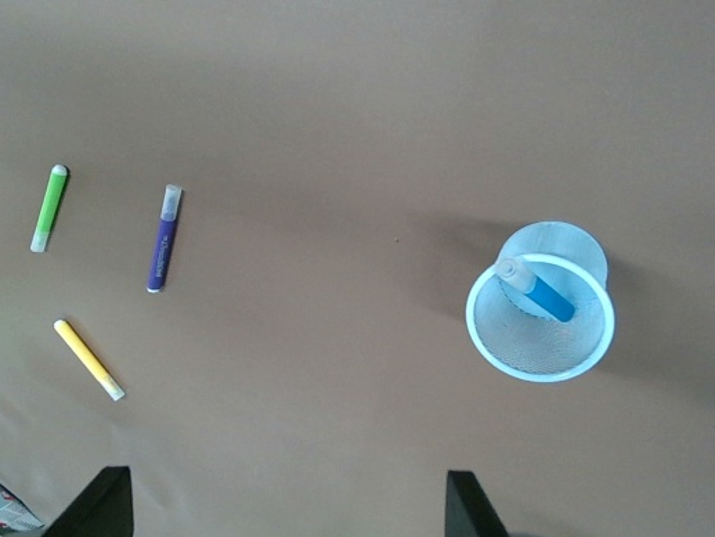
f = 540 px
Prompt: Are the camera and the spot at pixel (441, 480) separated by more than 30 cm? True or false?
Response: true

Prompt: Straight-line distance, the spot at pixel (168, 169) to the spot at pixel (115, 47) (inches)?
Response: 5.0 in

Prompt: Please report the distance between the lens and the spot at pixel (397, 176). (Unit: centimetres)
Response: 45.5 cm

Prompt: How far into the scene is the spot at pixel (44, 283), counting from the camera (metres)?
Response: 0.668 m

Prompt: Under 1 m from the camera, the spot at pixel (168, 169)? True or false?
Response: true

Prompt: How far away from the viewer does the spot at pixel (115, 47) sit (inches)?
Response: 20.4 in

